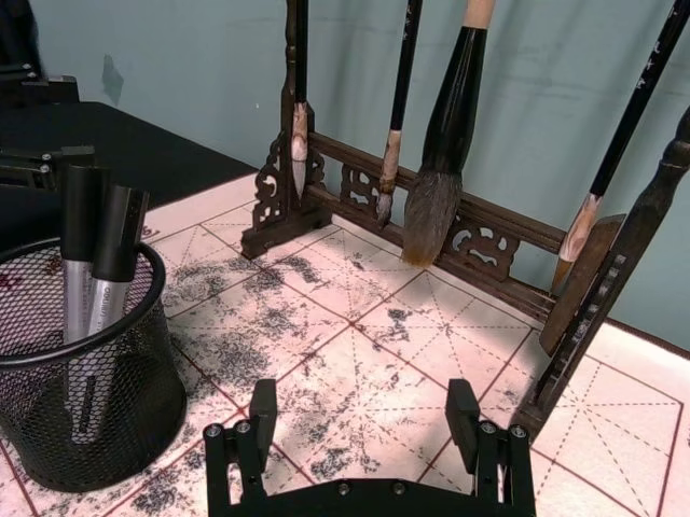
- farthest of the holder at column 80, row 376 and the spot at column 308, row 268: the spot at column 308, row 268
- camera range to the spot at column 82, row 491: 20cm
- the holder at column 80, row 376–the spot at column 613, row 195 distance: 35cm
